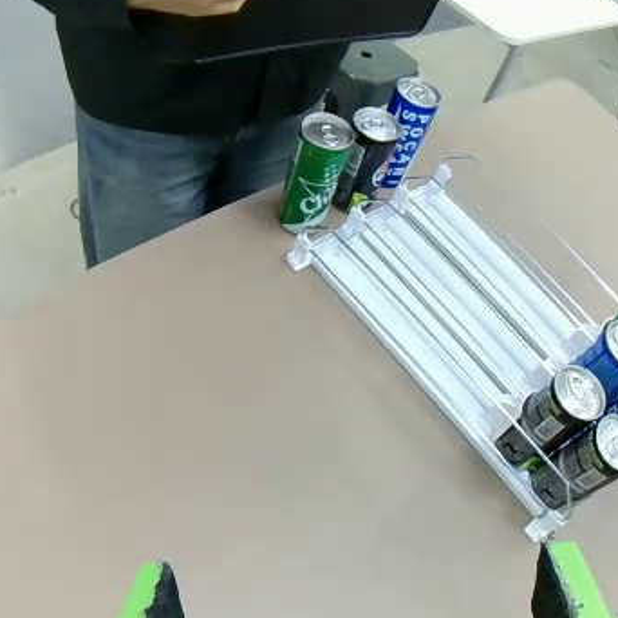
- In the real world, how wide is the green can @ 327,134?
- My estimate is 1.8in.
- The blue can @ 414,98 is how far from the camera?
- Around 25.4in.
